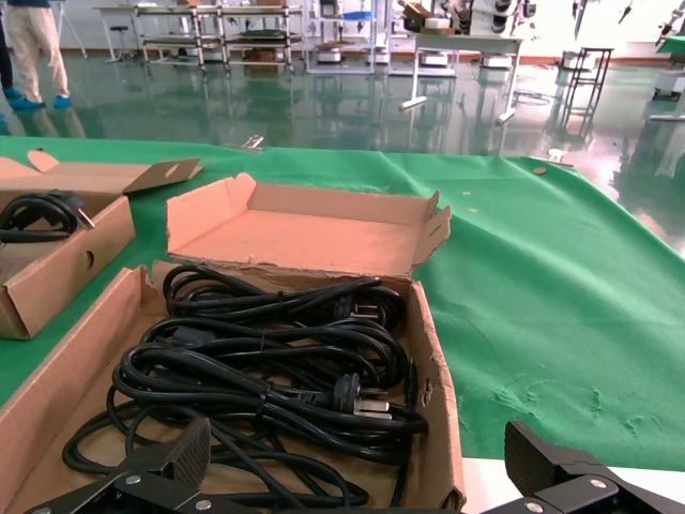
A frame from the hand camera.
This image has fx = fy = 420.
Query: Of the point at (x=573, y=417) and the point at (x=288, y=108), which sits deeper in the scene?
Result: point at (x=288, y=108)
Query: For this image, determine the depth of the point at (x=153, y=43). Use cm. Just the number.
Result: 392
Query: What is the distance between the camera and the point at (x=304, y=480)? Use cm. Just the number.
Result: 23
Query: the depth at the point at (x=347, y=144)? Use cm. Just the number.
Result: 263
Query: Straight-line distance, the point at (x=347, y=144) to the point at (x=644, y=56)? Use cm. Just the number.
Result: 391
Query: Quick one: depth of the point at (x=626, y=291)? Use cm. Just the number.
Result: 40
